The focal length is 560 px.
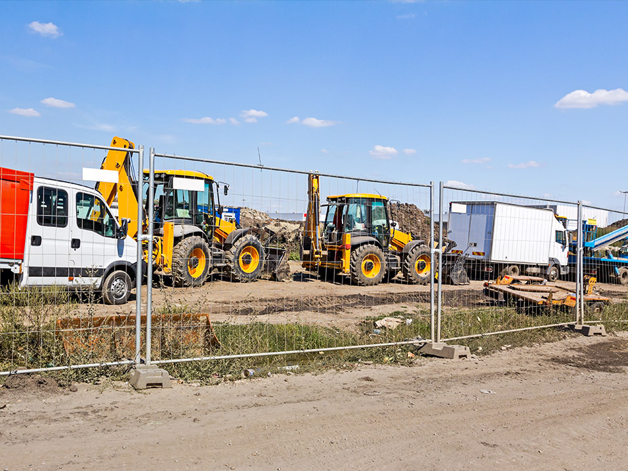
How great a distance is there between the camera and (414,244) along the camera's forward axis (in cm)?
1897

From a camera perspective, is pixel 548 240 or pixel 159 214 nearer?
pixel 159 214

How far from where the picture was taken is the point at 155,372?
5.80 metres

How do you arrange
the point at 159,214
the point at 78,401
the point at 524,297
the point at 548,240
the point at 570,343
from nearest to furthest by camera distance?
the point at 78,401 → the point at 570,343 → the point at 524,297 → the point at 159,214 → the point at 548,240

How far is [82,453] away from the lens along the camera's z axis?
4109mm

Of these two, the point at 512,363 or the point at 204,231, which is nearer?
the point at 512,363

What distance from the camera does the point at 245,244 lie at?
51.2 feet

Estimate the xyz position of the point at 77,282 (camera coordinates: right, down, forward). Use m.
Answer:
(-3.20, 0.64, 7.55)

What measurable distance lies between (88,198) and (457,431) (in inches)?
319

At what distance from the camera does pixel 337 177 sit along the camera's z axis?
7.19m

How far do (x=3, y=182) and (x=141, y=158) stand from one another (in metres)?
4.30

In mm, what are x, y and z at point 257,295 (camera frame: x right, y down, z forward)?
(-1372, 1446, 13469)

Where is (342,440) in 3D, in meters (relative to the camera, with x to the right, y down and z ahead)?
(0.23, 1.68, 4.59)

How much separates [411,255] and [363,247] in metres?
2.34

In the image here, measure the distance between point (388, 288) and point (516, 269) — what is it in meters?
6.67

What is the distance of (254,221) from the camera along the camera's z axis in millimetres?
24172

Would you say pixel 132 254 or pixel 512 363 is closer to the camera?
pixel 512 363

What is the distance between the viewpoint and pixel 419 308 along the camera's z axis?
11445 mm

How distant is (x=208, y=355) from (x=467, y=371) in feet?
10.7

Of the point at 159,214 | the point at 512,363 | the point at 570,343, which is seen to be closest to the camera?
the point at 512,363

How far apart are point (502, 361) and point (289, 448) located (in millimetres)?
4347

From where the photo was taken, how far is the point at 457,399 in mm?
5879

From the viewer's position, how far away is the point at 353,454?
4312 millimetres
